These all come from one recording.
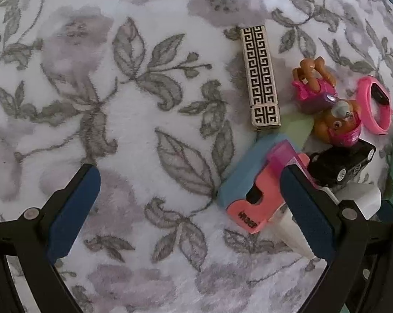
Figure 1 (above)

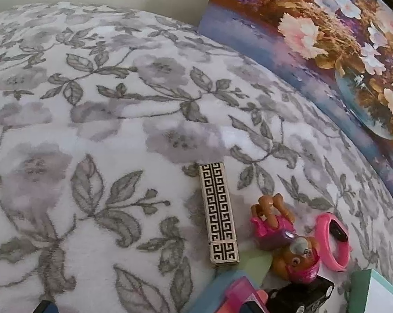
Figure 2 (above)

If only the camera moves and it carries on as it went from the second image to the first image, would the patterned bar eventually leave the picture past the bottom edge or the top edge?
The top edge.
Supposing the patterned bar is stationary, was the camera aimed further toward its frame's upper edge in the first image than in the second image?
No.
